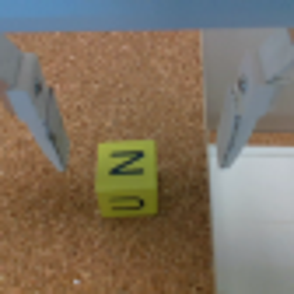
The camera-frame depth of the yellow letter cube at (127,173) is 8 inches.
